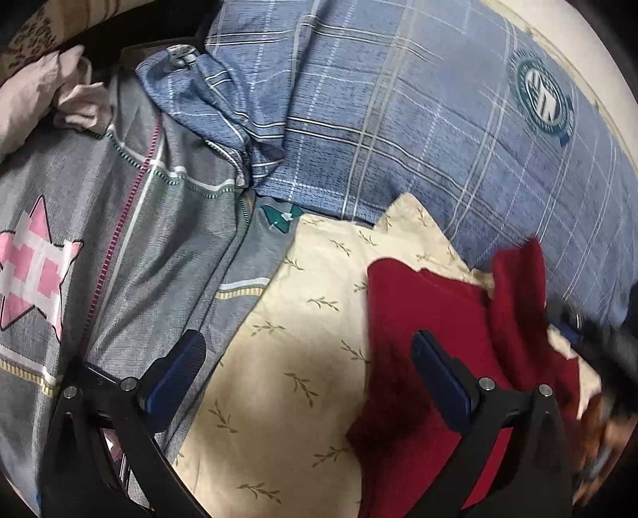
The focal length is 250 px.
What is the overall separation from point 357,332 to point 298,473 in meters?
0.110

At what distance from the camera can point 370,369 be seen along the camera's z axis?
0.153 meters

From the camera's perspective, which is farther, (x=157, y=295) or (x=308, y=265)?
(x=308, y=265)

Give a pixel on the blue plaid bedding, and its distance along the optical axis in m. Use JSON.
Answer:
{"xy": [399, 132], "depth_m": 0.242}

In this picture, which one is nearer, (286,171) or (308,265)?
(308,265)

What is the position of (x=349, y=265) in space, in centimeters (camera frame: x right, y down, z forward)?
(3.9, 0.4, 23.2)

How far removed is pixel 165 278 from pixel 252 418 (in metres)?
0.125

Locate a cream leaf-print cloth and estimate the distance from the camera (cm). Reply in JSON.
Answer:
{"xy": [303, 343], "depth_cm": 16.3}

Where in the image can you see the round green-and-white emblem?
(543, 99)

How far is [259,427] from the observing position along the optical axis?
121 mm

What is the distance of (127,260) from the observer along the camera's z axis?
0.154m

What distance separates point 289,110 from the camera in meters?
0.261

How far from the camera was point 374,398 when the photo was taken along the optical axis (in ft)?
0.439

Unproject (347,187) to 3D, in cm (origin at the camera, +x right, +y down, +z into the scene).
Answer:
(5.0, -9.1, 29.4)

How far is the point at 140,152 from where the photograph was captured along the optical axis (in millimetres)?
170

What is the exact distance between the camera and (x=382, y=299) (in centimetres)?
17.0

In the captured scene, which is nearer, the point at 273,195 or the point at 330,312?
the point at 330,312

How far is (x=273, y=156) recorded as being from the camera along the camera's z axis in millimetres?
290

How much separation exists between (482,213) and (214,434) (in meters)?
0.354

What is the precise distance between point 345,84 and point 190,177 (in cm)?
20.8
